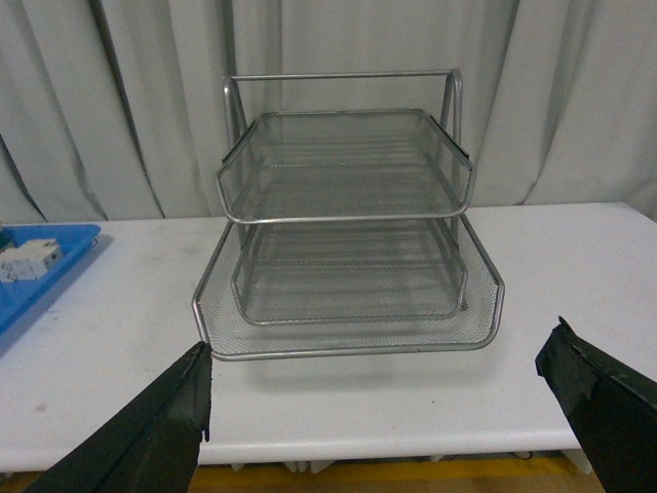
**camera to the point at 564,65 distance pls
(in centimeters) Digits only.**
61.5

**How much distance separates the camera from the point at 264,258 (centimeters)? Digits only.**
64.4

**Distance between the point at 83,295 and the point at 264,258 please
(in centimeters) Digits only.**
26.2

